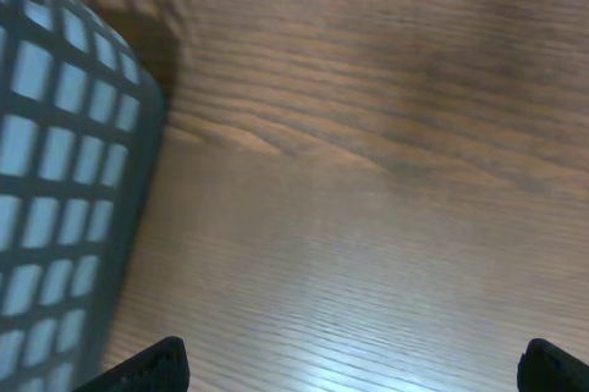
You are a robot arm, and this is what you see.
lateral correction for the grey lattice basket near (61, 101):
left
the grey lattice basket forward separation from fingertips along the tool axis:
13.1 cm
